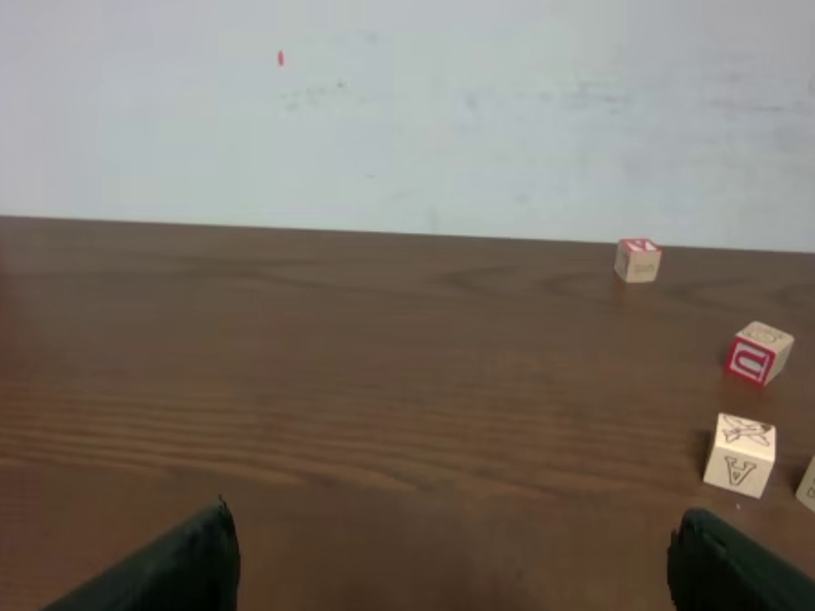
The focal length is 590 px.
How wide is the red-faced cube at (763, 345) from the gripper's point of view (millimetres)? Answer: roughly 34 millimetres
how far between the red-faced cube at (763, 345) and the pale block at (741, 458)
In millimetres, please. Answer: roughly 112 millimetres
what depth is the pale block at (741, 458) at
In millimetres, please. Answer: roughly 310 millimetres
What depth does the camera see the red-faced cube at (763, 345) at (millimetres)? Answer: roughly 390 millimetres
